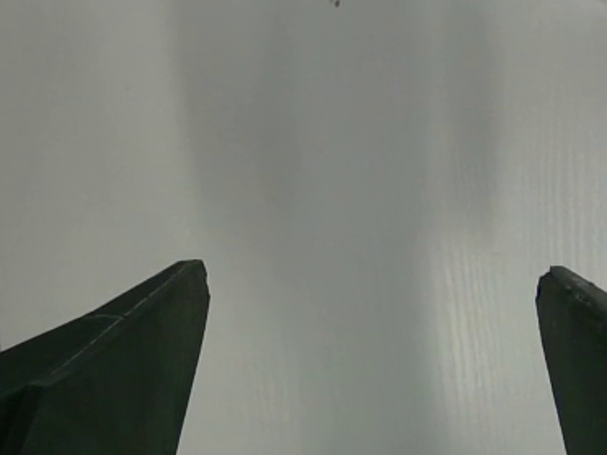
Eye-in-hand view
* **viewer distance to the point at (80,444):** 0.092 m
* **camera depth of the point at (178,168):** 0.315 m
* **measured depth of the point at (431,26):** 0.286 m
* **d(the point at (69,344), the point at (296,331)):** 0.225 m
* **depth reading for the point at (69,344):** 0.099 m
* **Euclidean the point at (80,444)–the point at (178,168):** 0.233 m
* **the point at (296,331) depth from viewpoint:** 0.319 m
